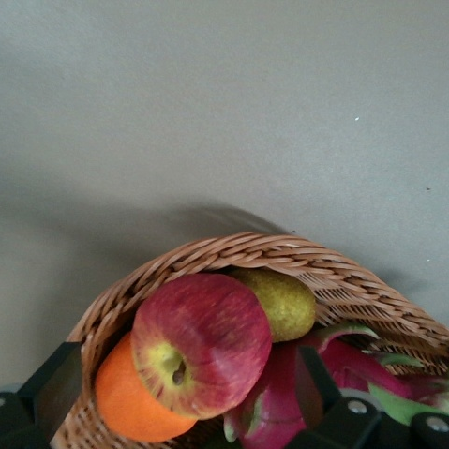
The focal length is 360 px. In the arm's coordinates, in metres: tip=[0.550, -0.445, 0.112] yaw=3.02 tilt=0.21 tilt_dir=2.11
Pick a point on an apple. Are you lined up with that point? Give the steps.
Apple: pixel (202, 336)
Where the gripper would land: (188, 364)
Gap right in the picture ≈ 0.006 m
Gap up in the picture ≈ 0.014 m
Picture right, in the arm's axes = (cos(yaw), sin(yaw)) = (cos(3.02), sin(3.02)) = (-0.993, 0.121)
Picture up, in the arm's axes = (-sin(yaw), cos(yaw)) = (-0.121, -0.993)
Move = gap right × picture right + gap up × picture up = 0.006 × (-0.993, 0.121) + 0.014 × (-0.121, -0.993) = (-0.008, -0.013) m
Target = tip + move = (0.550, -0.445) + (-0.008, -0.013) = (0.542, -0.458) m
Length of the move = √((-0.008)² + (-0.013)²) = 0.015 m
Lined up (within 0.02 m)? 0.015 < 0.02, so yes
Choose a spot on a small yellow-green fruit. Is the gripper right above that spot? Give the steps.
Small yellow-green fruit: pixel (287, 300)
Where the gripper would land: (188, 364)
Gap right in the picture ≈ 0.064 m
Gap up in the picture ≈ 0.003 m
Picture right, in the arm's axes = (cos(yaw), sin(yaw)) = (cos(3.02), sin(3.02)) = (-0.993, 0.121)
Picture up, in the arm's axes = (-sin(yaw), cos(yaw)) = (-0.121, -0.993)
Move = gap right × picture right + gap up × picture up = 0.064 × (-0.993, 0.121) + 0.003 × (-0.121, -0.993) = (-0.064, 0.005) m
Target = tip + move = (0.550, -0.445) + (-0.064, 0.005) = (0.486, -0.440) m
Length of the move = √((-0.064)² + 0.005²) = 0.064 m
Lined up (within 0.02 m)? 0.064 ≥ 0.02, so no
